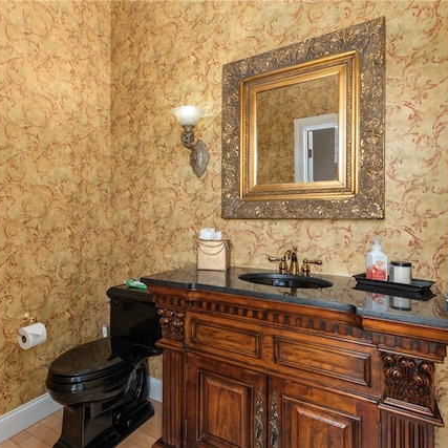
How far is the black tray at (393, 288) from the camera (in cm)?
122.1
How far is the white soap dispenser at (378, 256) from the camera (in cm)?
131.4
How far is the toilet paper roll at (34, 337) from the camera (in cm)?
179.6
